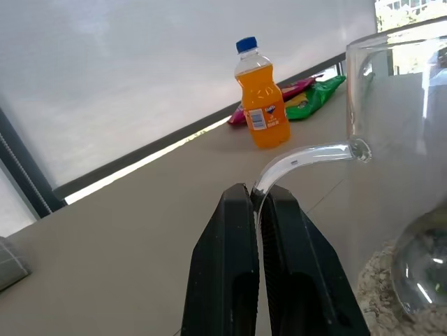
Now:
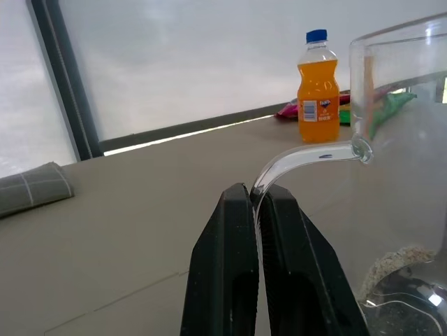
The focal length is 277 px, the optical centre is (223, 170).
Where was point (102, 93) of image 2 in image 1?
[42, 138]
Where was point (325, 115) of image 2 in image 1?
[273, 121]
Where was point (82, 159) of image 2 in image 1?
[37, 212]
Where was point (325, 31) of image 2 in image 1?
[253, 38]
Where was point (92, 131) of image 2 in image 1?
[42, 180]
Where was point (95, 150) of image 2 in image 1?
[51, 200]
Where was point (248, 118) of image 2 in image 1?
[202, 127]
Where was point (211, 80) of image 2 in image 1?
[156, 98]
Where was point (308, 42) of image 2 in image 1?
[240, 52]
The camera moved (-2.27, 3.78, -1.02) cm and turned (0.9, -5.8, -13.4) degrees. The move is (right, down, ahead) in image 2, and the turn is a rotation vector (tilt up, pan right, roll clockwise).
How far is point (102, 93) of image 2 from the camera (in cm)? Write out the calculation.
Same point in image 1: (42, 138)
Lens distortion: small
Corrected for the turn = (42, 138) rotated by (-0.9, 5.8, 13.4) degrees = (91, 109)
Parallax in y = 109 − 93 = 16 px
Pixels from centre = 109 − 170 = -61 px
Depth = (focal length × move down − pixels from centre × move ahead) / parallax = (277 × 3.78 − (-61) × (-1.02)) / 16 = (1047.06 − 62.22) / 16 = 984.84 / 16 = 61.6 cm
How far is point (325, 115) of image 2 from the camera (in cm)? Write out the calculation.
Same point in image 1: (273, 121)
Lens distortion: small
Corrected for the turn = (273, 121) rotated by (-0.9, 5.8, 13.4) degrees = (312, 141)
Parallax in y = 141 − 115 = 26 px
Pixels from centre = 141 − 170 = -29 px
Depth = (focal length × move down − pixels from centre × move ahead) / parallax = (277 × 3.78 − (-29) × (-1.02)) / 26 = (1047.06 − 29.58) / 26 = 1017.48 / 26 = 39.1 cm
